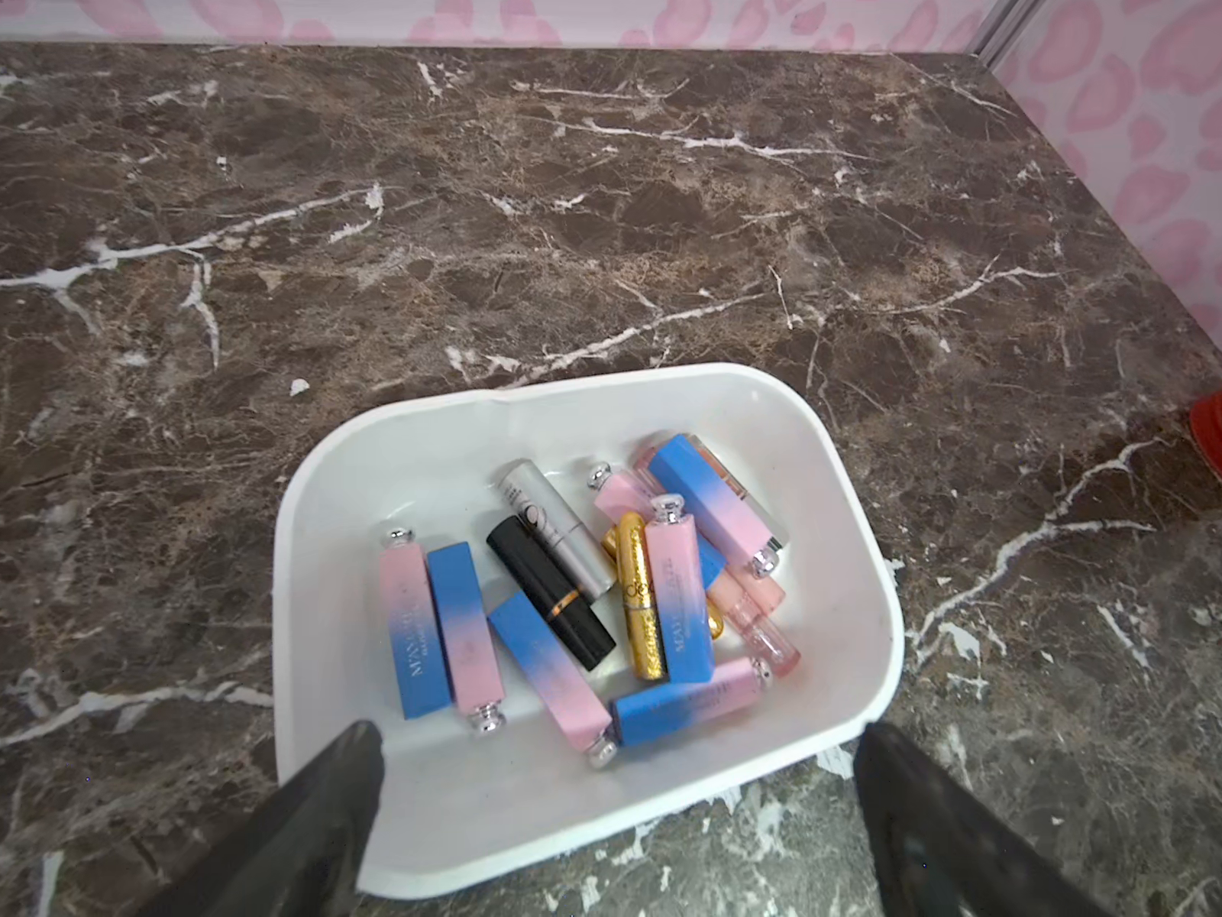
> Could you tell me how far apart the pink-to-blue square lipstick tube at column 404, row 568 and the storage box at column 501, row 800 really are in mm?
approx. 103 mm
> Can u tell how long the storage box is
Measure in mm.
approx. 245 mm
